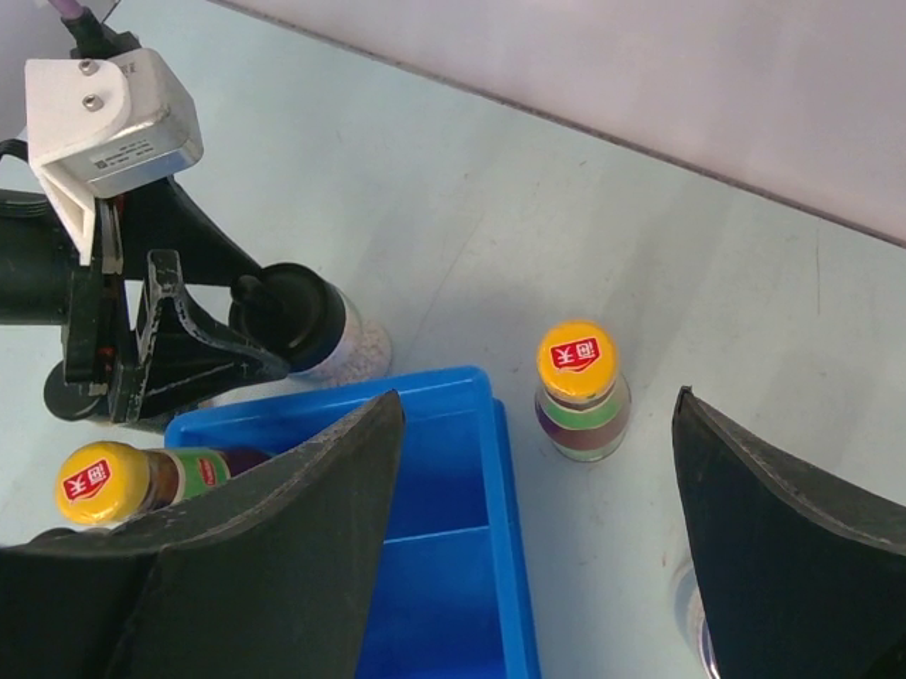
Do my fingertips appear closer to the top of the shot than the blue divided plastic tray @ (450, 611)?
yes

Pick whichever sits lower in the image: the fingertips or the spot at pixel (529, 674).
the spot at pixel (529, 674)

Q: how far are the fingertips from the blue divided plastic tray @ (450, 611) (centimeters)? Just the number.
29.7

